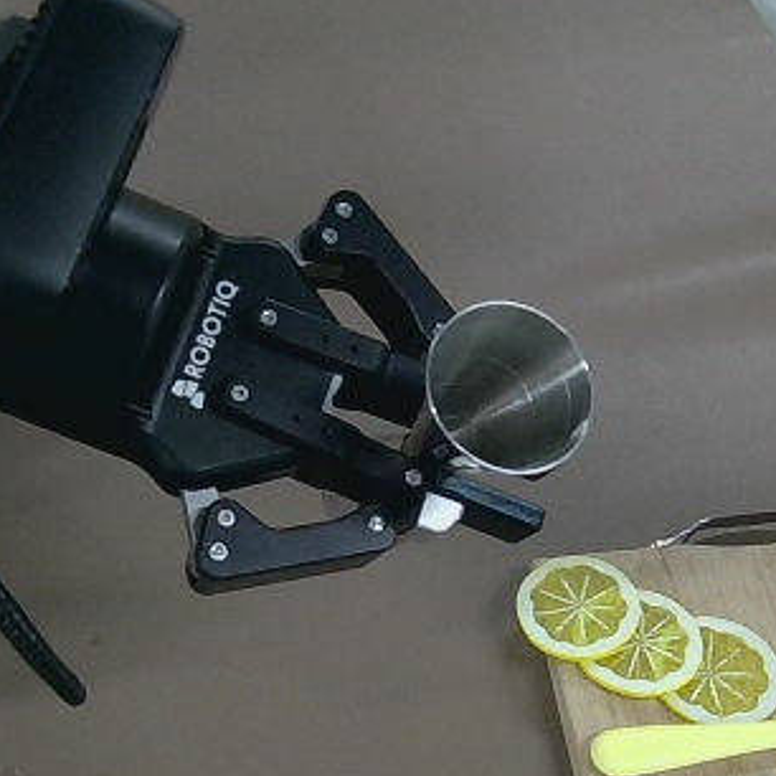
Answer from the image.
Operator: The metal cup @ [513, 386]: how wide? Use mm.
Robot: About 54 millimetres
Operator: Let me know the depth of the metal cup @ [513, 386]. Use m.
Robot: About 0.376 metres
